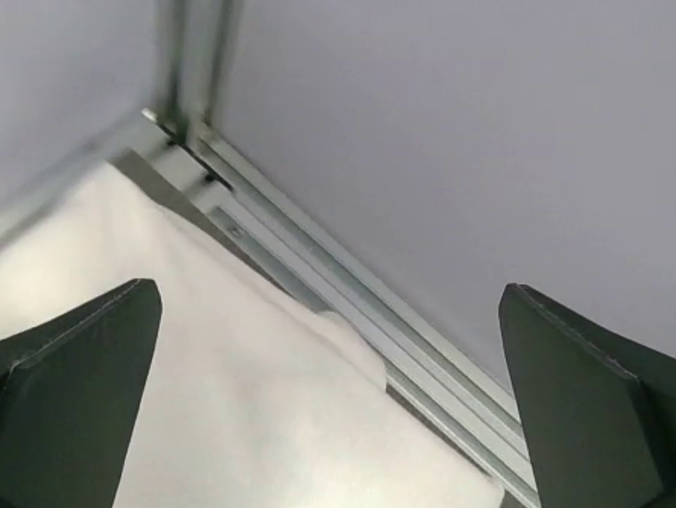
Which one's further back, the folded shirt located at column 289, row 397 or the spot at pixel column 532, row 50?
the folded shirt located at column 289, row 397
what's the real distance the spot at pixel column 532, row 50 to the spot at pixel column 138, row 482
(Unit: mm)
231 mm
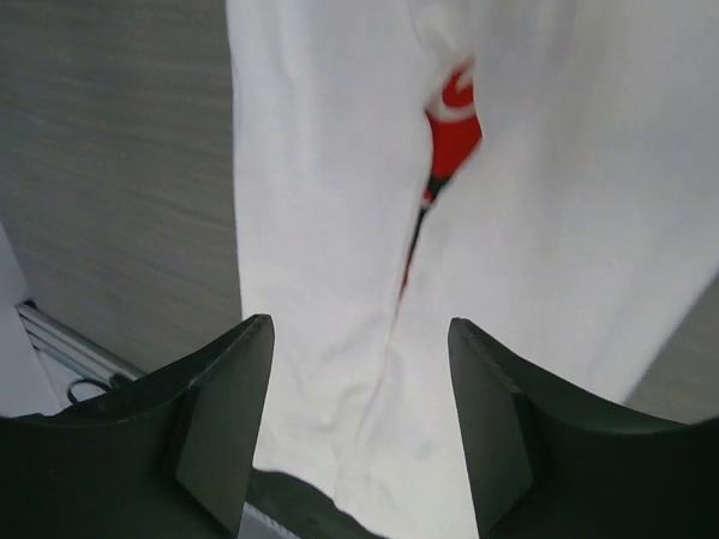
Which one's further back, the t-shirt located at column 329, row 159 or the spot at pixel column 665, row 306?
the t-shirt located at column 329, row 159
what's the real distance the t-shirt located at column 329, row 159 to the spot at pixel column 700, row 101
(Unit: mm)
164 mm
